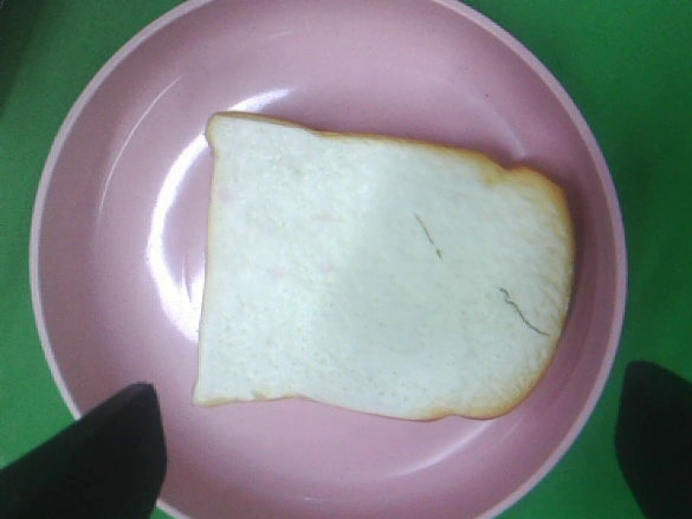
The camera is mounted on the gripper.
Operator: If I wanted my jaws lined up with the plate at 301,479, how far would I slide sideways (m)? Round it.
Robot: left by 0.03 m
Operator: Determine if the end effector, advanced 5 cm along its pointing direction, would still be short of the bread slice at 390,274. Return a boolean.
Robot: true
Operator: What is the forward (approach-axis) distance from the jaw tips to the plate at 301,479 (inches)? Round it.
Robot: about 4 in
